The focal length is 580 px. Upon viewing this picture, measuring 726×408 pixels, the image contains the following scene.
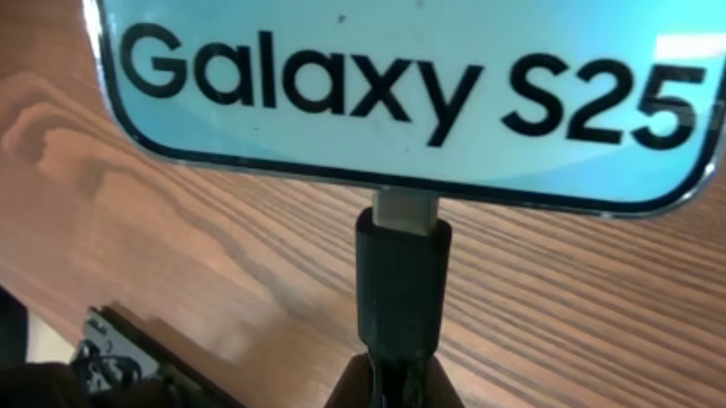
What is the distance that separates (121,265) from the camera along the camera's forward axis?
559 millimetres

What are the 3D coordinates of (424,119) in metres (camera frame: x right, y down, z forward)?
(0.007, -0.009, 0.062)

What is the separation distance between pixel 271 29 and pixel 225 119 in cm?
1.2

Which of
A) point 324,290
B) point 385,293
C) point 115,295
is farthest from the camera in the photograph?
point 115,295

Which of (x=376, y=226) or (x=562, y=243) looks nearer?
(x=376, y=226)

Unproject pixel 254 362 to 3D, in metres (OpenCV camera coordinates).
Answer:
(-0.083, 0.121, 0.455)

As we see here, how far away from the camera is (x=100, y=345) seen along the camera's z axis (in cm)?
53.5

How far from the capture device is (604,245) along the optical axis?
0.32 metres

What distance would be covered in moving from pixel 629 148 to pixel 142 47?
55 mm

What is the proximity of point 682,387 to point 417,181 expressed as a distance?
0.29 metres

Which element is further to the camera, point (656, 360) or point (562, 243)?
point (562, 243)

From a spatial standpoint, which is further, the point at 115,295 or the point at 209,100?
the point at 115,295

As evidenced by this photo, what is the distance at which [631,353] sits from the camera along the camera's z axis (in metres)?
0.30

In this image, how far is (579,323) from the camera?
0.32 meters

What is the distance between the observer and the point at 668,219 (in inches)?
11.72

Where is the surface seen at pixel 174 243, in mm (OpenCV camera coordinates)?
(-165, 34, 519)

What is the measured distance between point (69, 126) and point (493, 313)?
1.661 ft

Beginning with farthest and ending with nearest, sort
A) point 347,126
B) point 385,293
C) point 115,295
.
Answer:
point 115,295
point 385,293
point 347,126

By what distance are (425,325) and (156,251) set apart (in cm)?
48.5

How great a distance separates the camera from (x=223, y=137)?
0.07 metres

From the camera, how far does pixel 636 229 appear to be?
0.31m

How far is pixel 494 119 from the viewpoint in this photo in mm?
60

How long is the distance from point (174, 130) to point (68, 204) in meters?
0.62
